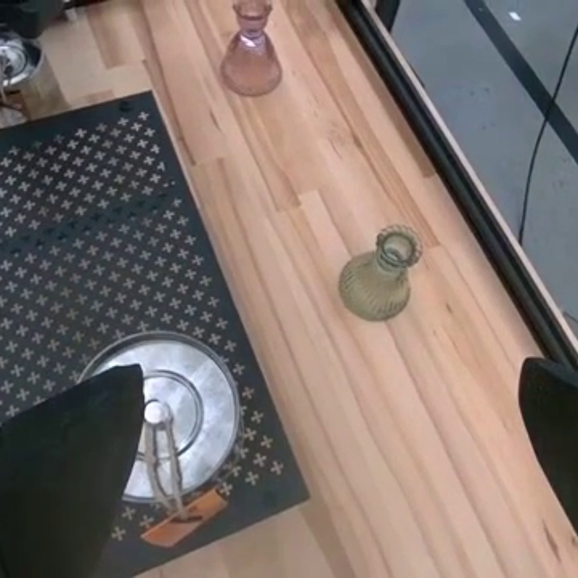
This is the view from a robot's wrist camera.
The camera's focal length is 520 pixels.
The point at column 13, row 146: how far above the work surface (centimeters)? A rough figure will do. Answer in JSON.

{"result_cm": 14}

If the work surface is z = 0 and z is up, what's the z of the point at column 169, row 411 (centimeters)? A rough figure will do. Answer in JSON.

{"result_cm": 23}

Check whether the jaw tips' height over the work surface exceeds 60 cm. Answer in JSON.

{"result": false}

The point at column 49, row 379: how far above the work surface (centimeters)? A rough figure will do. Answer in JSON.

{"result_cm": 14}

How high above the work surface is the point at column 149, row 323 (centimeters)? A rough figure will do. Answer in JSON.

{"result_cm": 14}

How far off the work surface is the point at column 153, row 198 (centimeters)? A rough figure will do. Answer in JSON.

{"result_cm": 14}

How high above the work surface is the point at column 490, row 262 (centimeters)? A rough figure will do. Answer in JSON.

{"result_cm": 0}

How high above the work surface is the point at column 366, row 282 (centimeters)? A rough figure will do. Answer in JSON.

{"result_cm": 3}

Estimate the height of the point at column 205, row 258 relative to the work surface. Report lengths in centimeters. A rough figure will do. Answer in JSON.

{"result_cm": 14}

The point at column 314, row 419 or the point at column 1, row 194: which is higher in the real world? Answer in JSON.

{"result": "point at column 1, row 194"}

